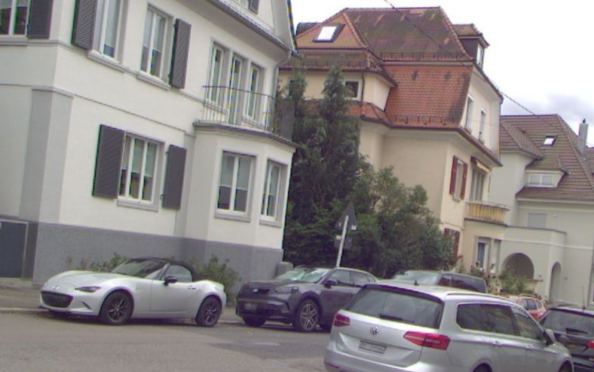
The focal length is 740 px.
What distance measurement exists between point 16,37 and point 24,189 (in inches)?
217

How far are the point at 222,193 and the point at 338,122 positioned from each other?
267 inches

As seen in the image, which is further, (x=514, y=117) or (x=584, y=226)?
(x=514, y=117)

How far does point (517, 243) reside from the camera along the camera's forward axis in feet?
166

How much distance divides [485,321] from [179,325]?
795 centimetres

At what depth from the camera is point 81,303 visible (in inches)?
505

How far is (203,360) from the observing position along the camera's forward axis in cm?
1012

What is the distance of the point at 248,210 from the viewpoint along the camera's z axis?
22455mm

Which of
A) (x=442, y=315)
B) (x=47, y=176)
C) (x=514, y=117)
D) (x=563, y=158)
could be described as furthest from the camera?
(x=514, y=117)

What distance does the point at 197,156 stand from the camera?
2230cm

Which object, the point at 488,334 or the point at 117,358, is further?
the point at 117,358

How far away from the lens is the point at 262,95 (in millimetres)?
25696

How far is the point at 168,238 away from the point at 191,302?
23.4 ft

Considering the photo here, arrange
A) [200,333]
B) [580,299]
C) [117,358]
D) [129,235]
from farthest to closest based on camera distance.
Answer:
[580,299], [129,235], [200,333], [117,358]

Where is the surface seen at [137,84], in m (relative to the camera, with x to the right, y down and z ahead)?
(-4.09, -2.50, 19.89)

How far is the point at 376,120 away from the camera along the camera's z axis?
3340 centimetres

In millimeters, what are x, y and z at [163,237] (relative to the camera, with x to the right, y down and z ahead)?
(-3713, 1413, 21215)

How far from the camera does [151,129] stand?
2054 centimetres

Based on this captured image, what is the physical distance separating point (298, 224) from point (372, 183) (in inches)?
128

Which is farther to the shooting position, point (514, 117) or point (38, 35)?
point (514, 117)

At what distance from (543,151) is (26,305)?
4845 cm

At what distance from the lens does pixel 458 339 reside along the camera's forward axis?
801cm

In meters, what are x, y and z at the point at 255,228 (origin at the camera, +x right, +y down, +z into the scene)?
(-1.20, 1.22, 22.29)
